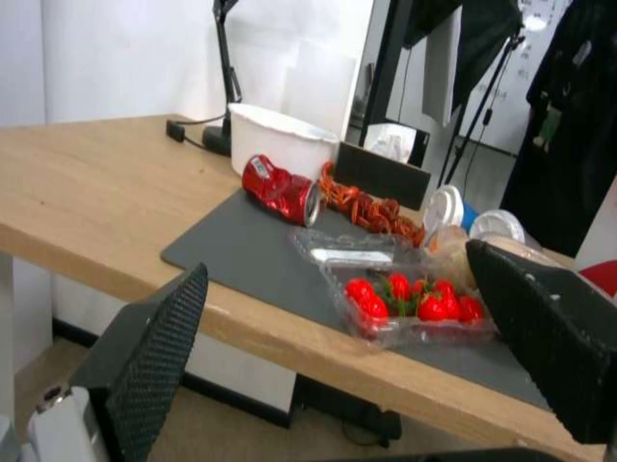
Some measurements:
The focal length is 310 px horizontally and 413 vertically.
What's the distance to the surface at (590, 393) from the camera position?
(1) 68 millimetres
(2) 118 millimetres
1

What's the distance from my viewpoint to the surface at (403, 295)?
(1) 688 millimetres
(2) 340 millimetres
2

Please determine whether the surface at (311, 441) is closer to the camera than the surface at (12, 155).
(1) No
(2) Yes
1

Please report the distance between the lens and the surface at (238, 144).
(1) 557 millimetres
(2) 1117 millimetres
1

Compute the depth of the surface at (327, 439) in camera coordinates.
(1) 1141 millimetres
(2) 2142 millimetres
1

